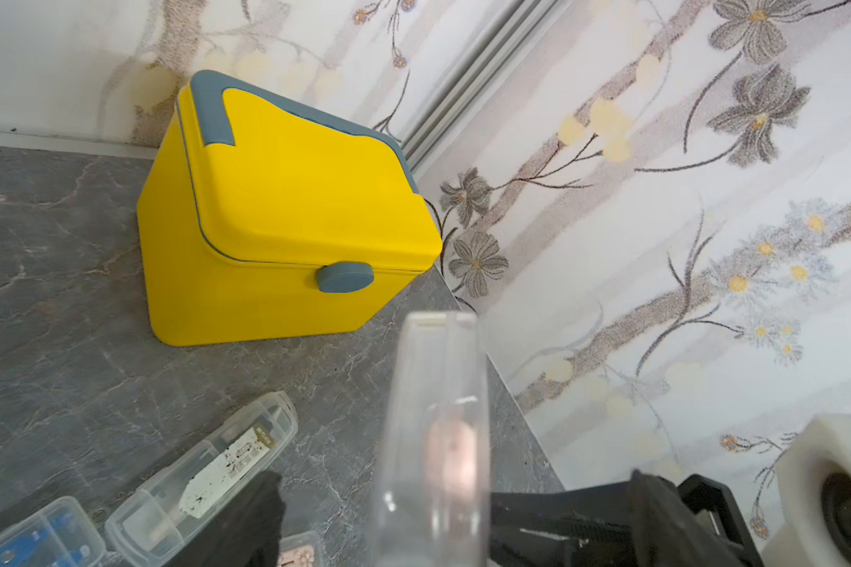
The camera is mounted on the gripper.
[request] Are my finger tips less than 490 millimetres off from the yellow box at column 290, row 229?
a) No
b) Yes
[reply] b) Yes
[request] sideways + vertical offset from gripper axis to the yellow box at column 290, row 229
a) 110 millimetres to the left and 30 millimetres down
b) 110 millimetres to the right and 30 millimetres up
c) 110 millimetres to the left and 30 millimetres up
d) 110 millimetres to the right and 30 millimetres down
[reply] a) 110 millimetres to the left and 30 millimetres down
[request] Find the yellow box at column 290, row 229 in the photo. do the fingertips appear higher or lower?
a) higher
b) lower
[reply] b) lower
